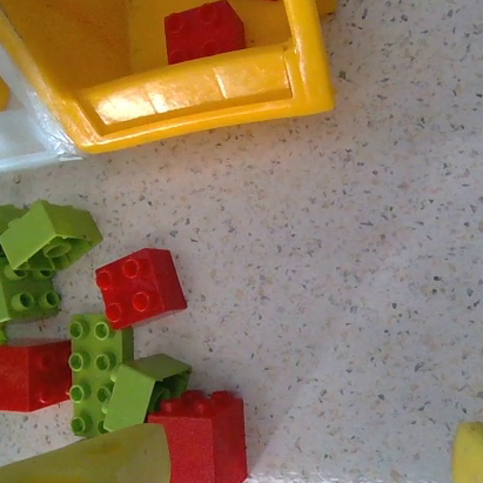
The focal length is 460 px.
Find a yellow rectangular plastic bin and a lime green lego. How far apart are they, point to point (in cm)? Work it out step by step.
Yellow rectangular plastic bin: pixel (87, 48), depth ≈ 20.1 cm
Lime green lego: pixel (54, 235), depth ≈ 21.4 cm
Offset in the image plane ≈ 8.4 cm
Depth offset = 21.4 − 20.1 = 1.3 cm
Straight-line distance = √(offset in the image plane² + depth offset²) = √(8.4² + 1.3²) = 8.5 cm
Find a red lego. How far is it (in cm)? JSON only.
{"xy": [205, 430], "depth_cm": 19.1}
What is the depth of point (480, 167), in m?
0.190
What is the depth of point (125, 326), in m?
0.217
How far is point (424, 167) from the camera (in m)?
0.197
